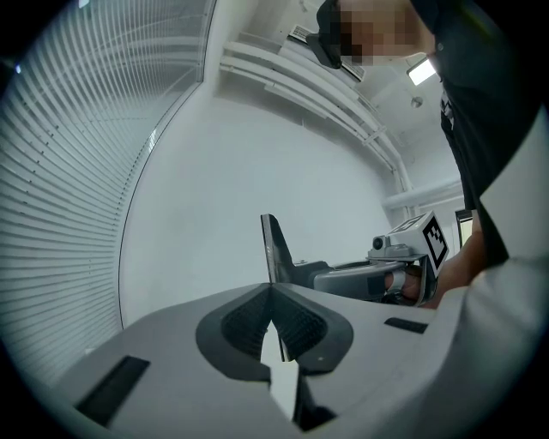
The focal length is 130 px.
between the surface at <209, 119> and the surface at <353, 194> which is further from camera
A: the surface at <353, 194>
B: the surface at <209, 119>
A
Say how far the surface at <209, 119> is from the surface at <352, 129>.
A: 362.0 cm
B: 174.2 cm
B
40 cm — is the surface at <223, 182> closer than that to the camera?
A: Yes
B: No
B
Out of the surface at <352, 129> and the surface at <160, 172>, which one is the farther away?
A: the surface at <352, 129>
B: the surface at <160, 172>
A
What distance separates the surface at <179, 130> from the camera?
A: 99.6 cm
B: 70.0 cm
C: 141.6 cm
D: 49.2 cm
B
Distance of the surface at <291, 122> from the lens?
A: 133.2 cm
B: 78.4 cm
A
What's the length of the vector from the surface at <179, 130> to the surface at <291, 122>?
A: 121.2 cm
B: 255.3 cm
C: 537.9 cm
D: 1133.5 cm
A
